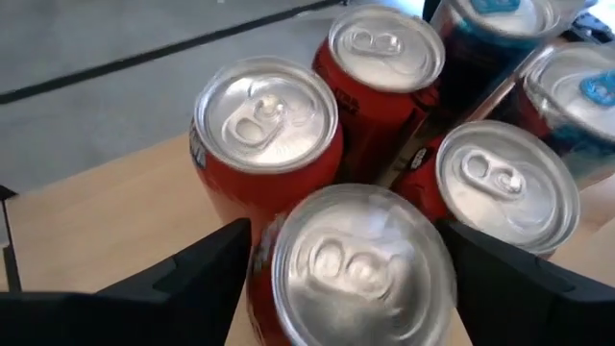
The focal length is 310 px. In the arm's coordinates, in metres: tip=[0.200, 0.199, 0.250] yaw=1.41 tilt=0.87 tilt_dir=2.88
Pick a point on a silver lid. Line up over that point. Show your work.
Silver lid: at (360, 259)
Where the gripper would land: (339, 230)
Error right in the image ≈ 0.002 m
Error up in the image ≈ -0.016 m
Image right, in the arm's axes = (cos(yaw), sin(yaw)) = (cos(1.41), sin(1.41)) = (0.160, 0.987)
Image up, in the arm's axes = (-sin(yaw), cos(yaw)) = (-0.987, 0.160)
Move = error right × image right + error up × image up = 0.002 × (0.160, 0.987) + (-0.016) × (-0.987, 0.160) = (0.016, -0.001) m
Target = tip + move = (0.200, 0.199) + (0.016, -0.001) = (0.216, 0.198) m
Length of the move = √(0.016² + (-0.001)²) = 0.016 m
Lined up to begin with (within 0.02 m)? 0.016 < 0.02, so yes
